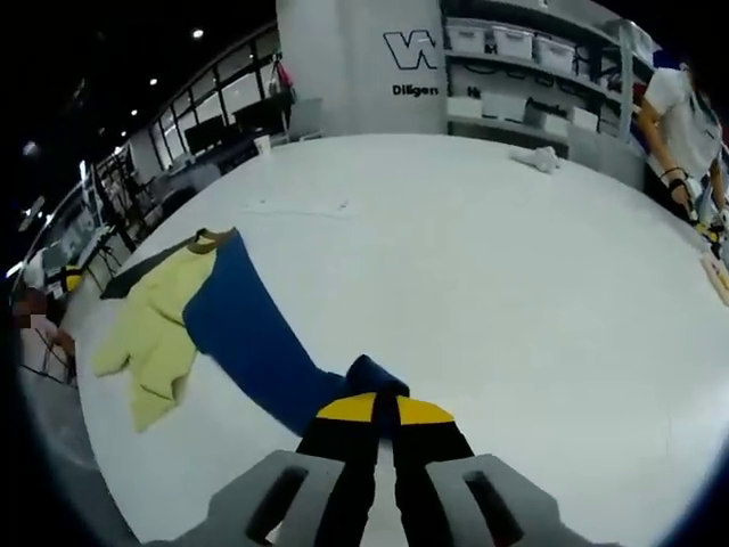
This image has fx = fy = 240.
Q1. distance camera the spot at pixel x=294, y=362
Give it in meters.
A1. 0.190 m

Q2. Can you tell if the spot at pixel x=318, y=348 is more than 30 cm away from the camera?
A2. No

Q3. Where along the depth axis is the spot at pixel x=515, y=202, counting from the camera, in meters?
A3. 0.344 m

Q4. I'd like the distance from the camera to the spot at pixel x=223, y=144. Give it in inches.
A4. 76.8 in

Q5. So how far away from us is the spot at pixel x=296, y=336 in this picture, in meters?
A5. 0.212 m

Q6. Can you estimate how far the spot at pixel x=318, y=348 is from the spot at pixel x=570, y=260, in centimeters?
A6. 31.7 cm

